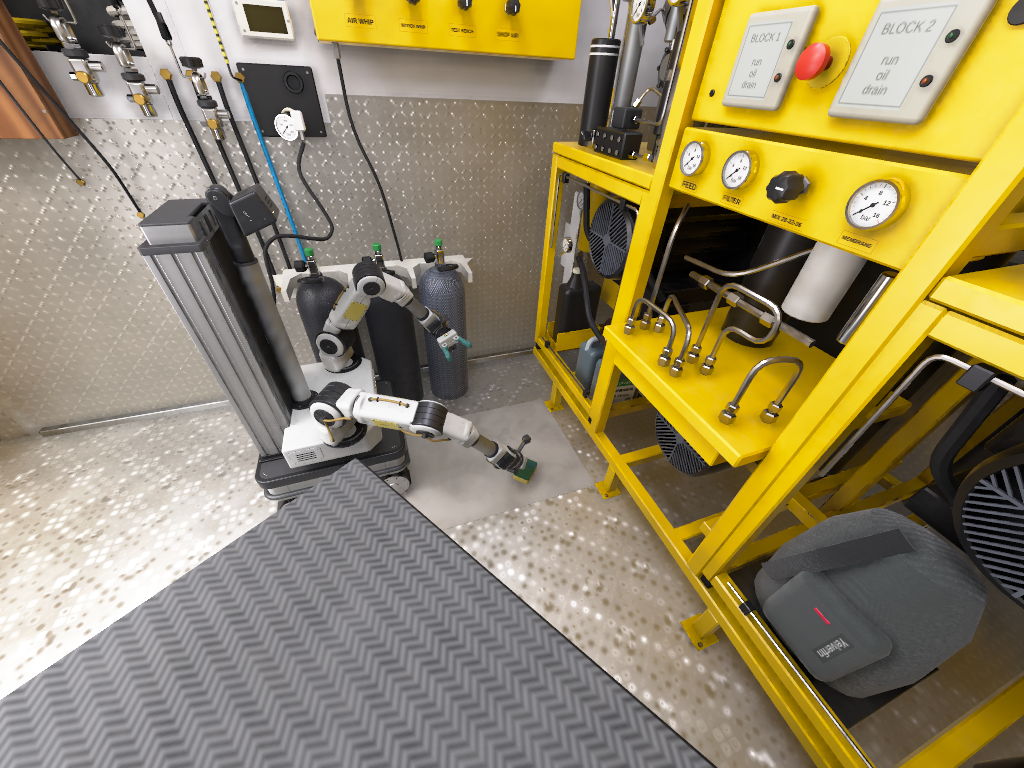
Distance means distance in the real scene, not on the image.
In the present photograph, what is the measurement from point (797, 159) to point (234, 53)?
1459 millimetres

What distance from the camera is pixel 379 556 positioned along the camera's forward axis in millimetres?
676

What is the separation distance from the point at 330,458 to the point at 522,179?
1289mm

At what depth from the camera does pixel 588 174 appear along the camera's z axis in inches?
45.12

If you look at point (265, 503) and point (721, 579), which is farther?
point (265, 503)

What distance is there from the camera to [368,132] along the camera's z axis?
1.27m

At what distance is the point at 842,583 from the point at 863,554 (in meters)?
0.09

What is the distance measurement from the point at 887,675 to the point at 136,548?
76.41 inches

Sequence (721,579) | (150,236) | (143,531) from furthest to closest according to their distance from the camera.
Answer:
(143,531) > (721,579) > (150,236)

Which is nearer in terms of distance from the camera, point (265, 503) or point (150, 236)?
point (150, 236)

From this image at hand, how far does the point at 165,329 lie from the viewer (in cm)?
143.3

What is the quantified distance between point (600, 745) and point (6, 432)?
2.34 meters

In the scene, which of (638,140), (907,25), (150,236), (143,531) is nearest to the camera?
(907,25)

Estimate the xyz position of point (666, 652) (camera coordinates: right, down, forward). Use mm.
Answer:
(425, 738, 1024)

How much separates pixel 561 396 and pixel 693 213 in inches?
34.44

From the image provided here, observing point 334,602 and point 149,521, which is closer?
point 334,602

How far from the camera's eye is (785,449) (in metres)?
0.70

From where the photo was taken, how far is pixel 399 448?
4.002ft

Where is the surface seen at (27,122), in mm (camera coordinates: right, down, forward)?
(-1251, -675, 962)

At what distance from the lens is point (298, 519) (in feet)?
2.37

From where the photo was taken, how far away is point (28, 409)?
1.44 meters

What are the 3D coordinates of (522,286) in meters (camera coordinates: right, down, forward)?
(0.052, -0.484, 1.848)

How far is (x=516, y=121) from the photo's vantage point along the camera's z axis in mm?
1403
